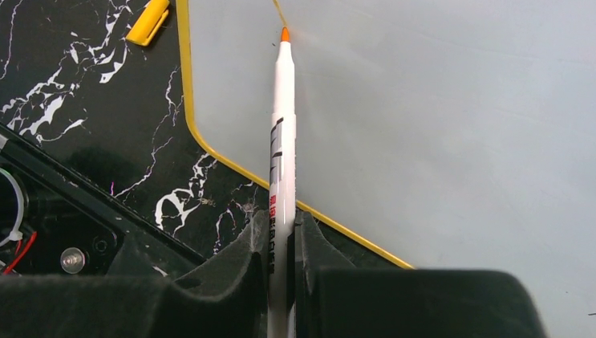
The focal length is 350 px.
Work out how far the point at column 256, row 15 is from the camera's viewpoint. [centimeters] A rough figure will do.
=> Close to 14 centimeters.
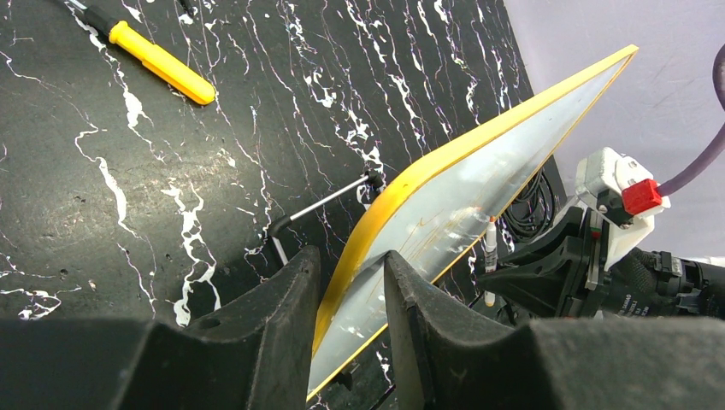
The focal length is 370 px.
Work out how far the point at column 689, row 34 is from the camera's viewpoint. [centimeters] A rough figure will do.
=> Close to 59 centimeters.
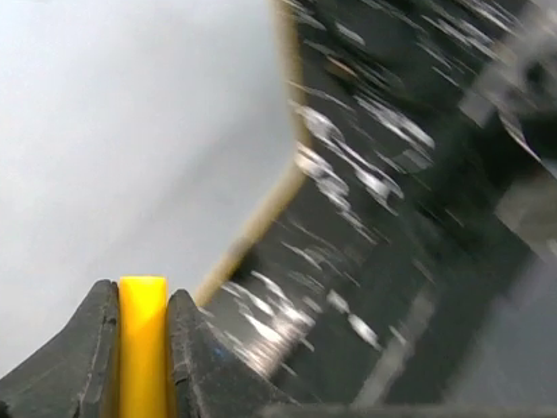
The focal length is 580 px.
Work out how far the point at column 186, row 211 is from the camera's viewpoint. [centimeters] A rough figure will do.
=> Close to 35 centimeters.
